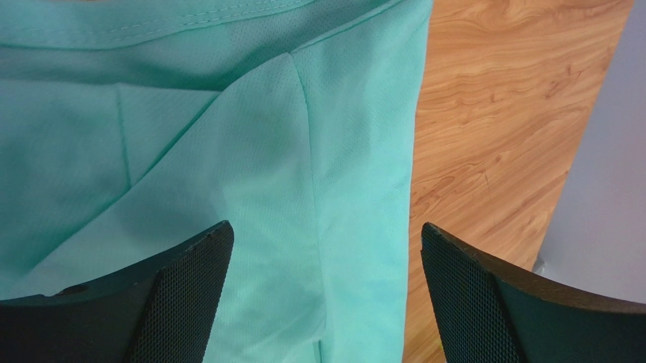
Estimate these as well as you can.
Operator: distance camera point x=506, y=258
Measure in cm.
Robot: The camera is 51.3 centimeters from point x=506, y=258.
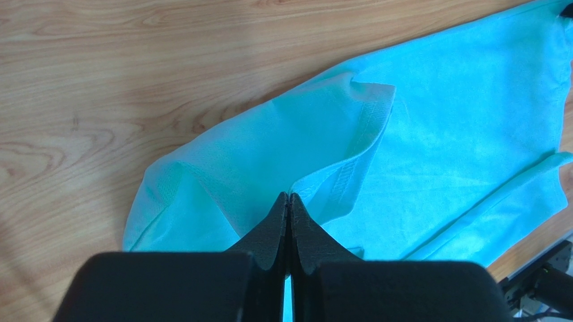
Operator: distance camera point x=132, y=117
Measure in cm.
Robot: The camera is 18.6 centimeters from point x=132, y=117.
